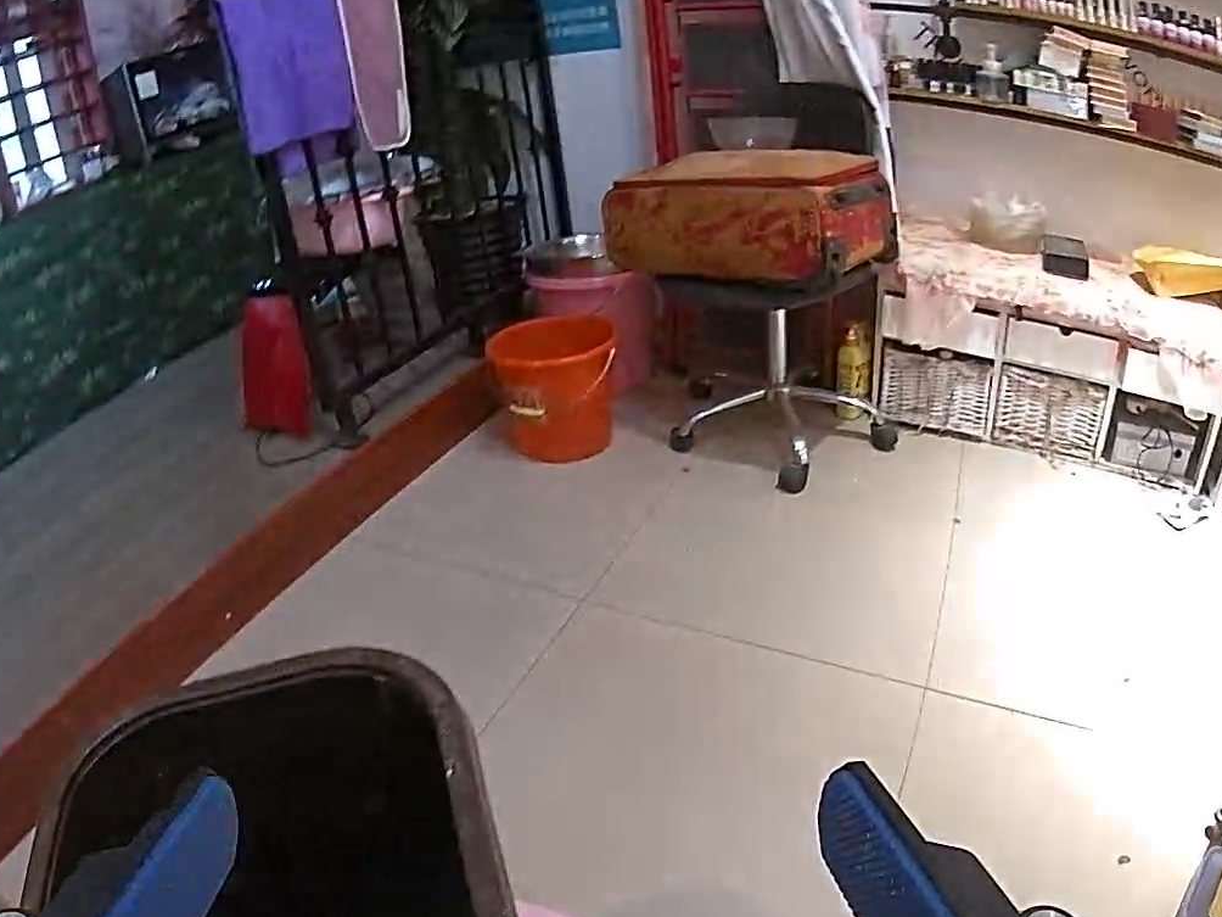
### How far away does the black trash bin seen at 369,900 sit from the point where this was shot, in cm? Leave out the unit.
42

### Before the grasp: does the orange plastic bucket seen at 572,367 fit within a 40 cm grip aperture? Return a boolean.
true

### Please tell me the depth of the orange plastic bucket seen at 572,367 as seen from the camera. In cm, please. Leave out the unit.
153

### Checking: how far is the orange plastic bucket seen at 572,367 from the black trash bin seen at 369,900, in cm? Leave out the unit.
129

